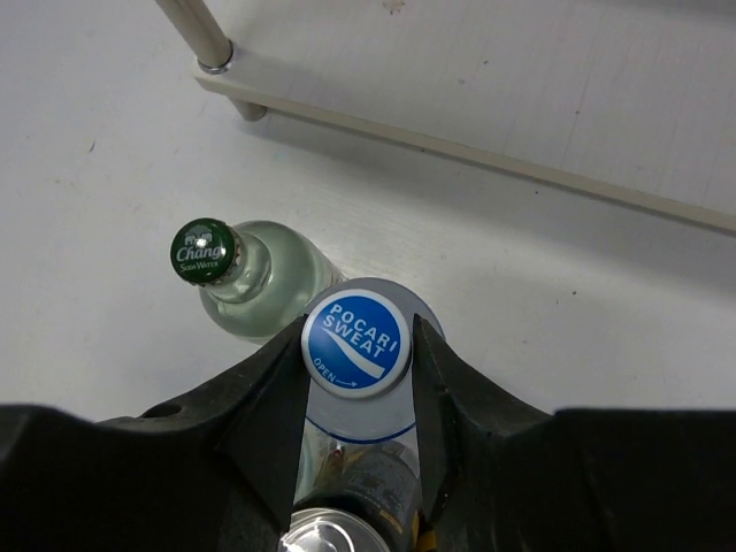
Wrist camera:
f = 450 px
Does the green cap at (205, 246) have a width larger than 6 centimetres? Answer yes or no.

no

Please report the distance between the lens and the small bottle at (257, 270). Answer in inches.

Depth: 7.5 inches.

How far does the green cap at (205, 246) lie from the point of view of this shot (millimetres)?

It's 175 millimetres away.

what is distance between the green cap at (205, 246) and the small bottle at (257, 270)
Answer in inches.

Around 1.0 inches.

